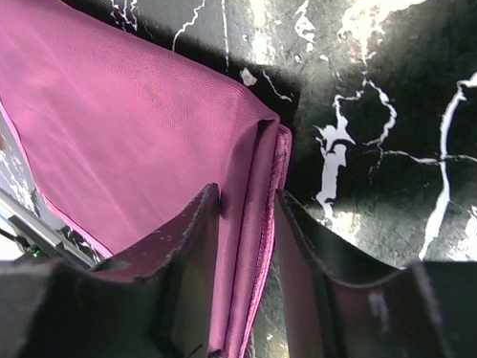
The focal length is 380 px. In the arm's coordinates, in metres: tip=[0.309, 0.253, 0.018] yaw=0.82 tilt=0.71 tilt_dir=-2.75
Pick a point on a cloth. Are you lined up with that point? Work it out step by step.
Cloth: at (123, 125)
Spot straight below the gripper: (243, 195)
Gap right in the picture ≈ -0.078 m
Gap up in the picture ≈ 0.003 m
Picture right, in the arm's axes = (cos(yaw), sin(yaw)) = (cos(0.82), sin(0.82)) = (0.682, 0.731)
Picture up, in the arm's axes = (-sin(yaw), cos(yaw)) = (-0.731, 0.682)
Move = gap right * picture right + gap up * picture up = -0.078 * (0.682, 0.731) + 0.003 * (-0.731, 0.682) = (-0.055, -0.055) m
Target = tip + move = (0.309, 0.253) + (-0.055, -0.055) = (0.254, 0.198) m
Distance to move = sqrt((-0.055)^2 + (-0.055)^2) = 0.078 m
Lined up (within 0.02 m)? 0.078 >= 0.02, so no
